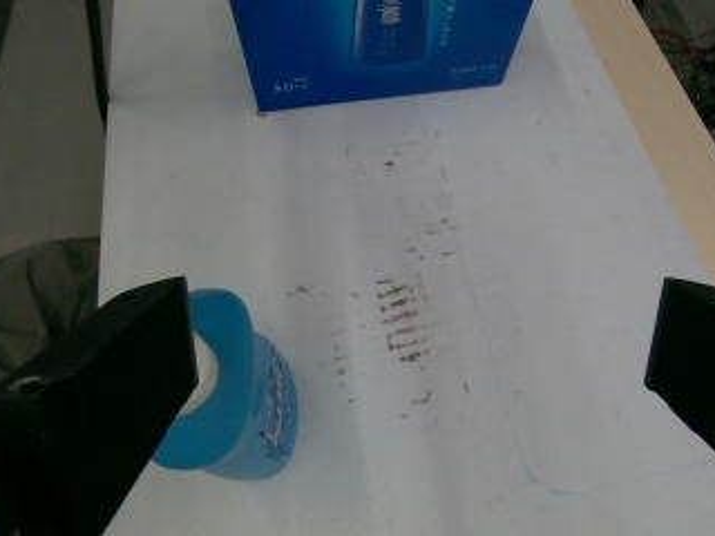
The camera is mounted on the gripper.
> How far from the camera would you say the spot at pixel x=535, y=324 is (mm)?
About 386 mm from the camera.
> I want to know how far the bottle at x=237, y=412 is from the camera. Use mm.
About 222 mm.
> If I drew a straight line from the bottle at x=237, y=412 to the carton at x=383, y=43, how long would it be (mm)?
Roughly 334 mm in a straight line.
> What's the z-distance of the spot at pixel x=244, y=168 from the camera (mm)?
About 449 mm.
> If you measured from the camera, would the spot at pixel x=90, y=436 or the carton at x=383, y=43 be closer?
The nearer one is the spot at pixel x=90, y=436.
